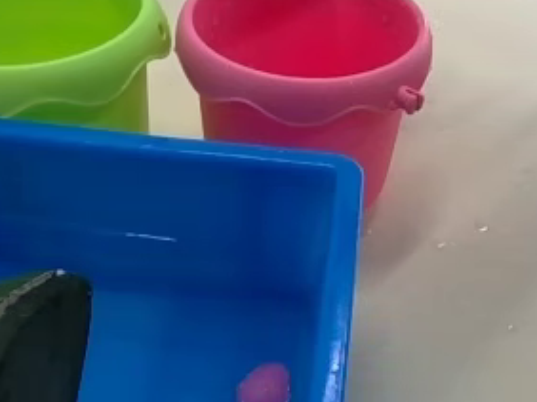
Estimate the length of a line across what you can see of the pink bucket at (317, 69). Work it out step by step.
Physical size ~ 11.2 cm
Edges: (184, 11), (416, 112)
Size in the image = sqrt((416 - 184)**2 + (112 - 11)**2) = 253 px
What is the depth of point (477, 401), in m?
0.298
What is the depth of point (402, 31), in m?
0.353
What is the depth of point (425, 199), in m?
0.395
